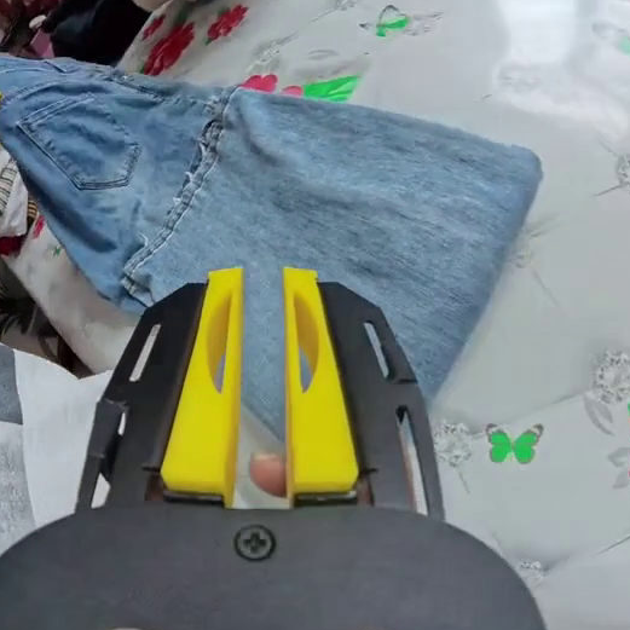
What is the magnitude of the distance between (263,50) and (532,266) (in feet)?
1.416

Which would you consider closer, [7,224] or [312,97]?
[312,97]

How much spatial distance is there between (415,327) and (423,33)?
30.3cm

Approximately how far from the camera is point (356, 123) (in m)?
0.288

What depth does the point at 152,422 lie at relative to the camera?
2.65 inches

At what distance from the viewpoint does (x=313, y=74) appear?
0.336m

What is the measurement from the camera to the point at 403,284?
0.257 metres

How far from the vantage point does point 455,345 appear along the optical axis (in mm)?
244

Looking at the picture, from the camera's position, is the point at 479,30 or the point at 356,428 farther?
the point at 479,30

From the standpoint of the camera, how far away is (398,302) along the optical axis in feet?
0.845

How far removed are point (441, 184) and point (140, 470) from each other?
0.272m

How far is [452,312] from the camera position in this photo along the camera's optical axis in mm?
242

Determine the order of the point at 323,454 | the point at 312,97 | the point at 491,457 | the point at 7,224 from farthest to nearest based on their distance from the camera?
the point at 7,224
the point at 312,97
the point at 491,457
the point at 323,454

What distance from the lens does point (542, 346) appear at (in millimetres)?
220

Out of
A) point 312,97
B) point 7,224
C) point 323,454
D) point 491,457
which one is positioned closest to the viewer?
point 323,454

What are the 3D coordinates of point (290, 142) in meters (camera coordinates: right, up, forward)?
(-0.019, 0.172, 0.312)

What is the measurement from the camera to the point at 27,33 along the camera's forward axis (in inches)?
29.56

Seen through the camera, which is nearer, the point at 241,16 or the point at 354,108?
the point at 354,108

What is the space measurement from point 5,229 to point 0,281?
0.810 meters

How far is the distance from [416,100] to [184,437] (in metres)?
0.332

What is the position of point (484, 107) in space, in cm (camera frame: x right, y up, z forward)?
(15.7, 17.3, 24.8)

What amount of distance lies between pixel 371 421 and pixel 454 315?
19.1 cm

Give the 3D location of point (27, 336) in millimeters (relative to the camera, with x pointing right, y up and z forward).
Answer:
(-1443, -149, 1320)
